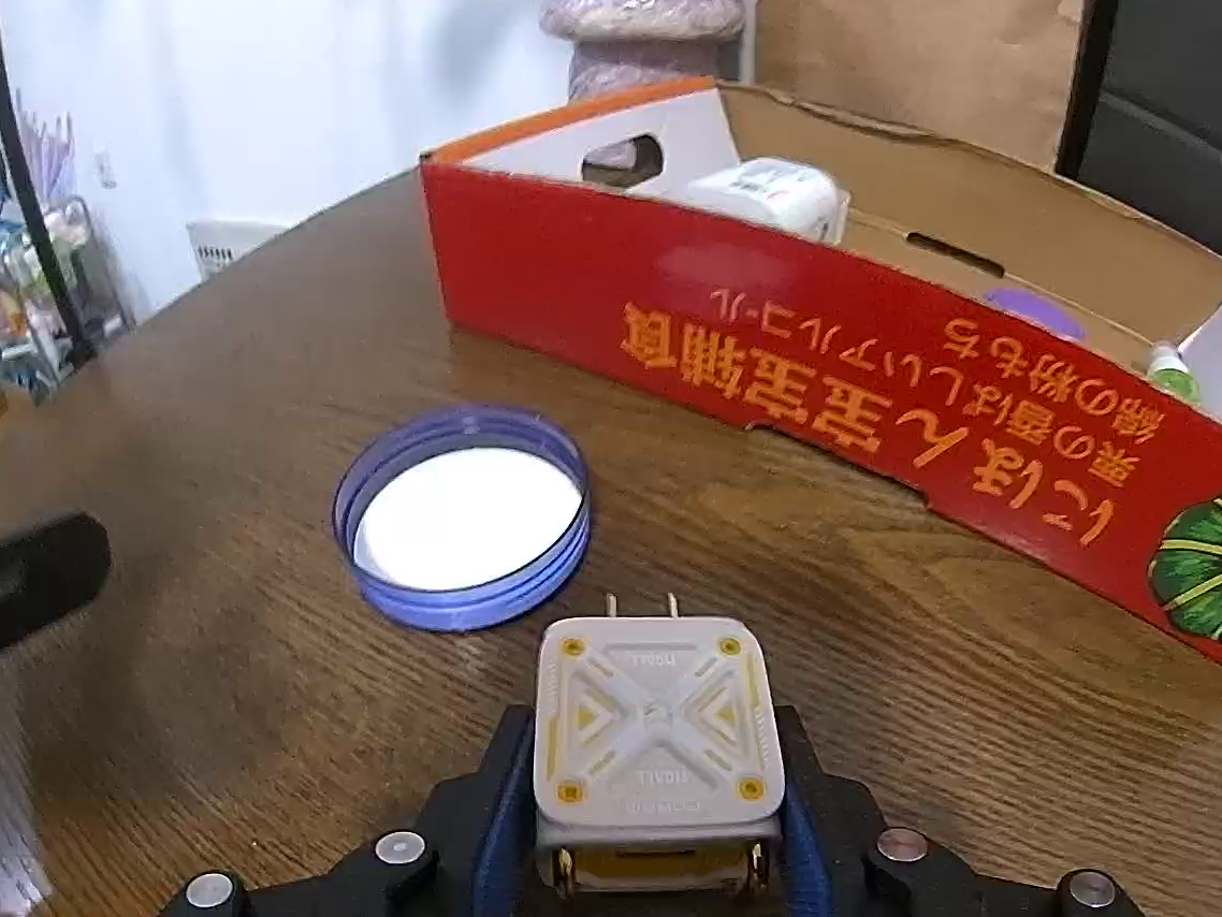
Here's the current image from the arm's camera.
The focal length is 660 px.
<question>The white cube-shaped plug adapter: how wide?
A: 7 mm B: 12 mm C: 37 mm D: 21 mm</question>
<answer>C</answer>
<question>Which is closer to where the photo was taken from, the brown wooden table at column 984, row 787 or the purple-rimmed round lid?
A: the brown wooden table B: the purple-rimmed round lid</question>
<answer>A</answer>
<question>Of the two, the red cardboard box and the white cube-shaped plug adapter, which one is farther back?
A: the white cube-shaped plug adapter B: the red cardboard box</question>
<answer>B</answer>
